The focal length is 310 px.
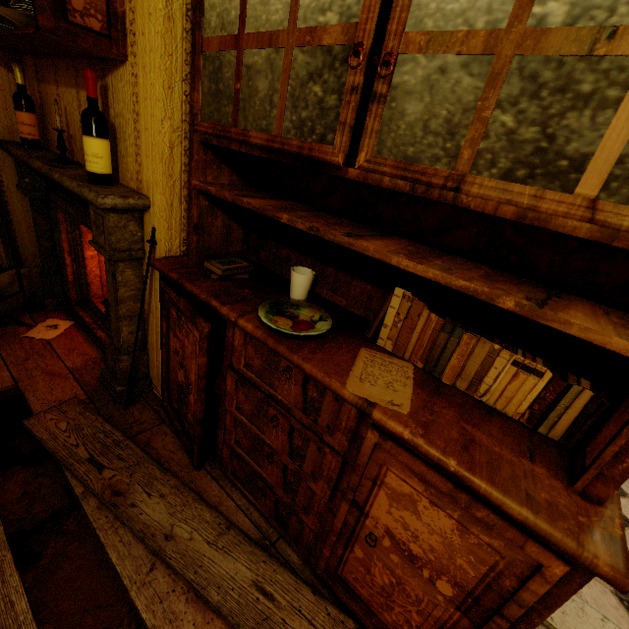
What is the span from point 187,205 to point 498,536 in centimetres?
175

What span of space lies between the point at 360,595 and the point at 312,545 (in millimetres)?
240

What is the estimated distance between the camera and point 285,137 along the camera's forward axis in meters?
1.02

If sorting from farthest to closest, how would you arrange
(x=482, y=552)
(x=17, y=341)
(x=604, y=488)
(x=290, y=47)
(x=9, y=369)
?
(x=17, y=341) → (x=9, y=369) → (x=290, y=47) → (x=482, y=552) → (x=604, y=488)

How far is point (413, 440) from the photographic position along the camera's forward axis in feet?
2.78

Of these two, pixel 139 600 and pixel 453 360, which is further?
pixel 139 600

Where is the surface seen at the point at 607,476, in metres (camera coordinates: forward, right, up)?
(0.73, 0.68, -0.38)

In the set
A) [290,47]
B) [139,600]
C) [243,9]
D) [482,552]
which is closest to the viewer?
[482,552]

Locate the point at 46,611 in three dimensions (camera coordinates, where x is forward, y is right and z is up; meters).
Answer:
(1.10, -0.94, -1.04)

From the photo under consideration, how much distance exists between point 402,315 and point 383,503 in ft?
2.06

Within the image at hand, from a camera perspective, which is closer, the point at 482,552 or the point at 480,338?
the point at 482,552

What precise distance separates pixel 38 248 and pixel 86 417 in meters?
1.66

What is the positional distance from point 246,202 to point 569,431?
1341mm

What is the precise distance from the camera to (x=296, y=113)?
977mm

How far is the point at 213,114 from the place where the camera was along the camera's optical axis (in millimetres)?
1260

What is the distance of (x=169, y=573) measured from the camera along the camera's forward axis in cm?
125

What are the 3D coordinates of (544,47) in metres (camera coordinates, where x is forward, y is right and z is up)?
(0.63, 0.46, 0.54)

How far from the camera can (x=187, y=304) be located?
4.49ft

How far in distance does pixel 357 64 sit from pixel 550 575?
1.30 m

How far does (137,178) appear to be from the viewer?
1556 mm

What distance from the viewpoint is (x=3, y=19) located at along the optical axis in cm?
189

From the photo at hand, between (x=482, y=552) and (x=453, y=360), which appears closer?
(x=482, y=552)

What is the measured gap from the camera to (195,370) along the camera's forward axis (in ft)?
4.72
